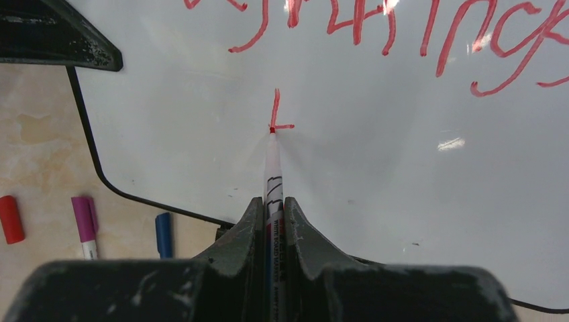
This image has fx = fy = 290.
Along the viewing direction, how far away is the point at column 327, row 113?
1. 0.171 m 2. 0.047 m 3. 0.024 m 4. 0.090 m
1
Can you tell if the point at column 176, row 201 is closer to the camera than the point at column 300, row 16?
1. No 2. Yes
1
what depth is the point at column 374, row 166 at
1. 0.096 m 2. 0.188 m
2
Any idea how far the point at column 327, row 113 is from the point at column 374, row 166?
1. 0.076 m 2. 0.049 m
2
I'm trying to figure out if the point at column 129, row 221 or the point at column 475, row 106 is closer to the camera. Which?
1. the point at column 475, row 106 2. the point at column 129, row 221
1
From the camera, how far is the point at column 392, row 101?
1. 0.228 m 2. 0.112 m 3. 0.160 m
3
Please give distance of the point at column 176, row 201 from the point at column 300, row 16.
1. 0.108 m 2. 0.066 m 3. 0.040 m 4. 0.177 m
4
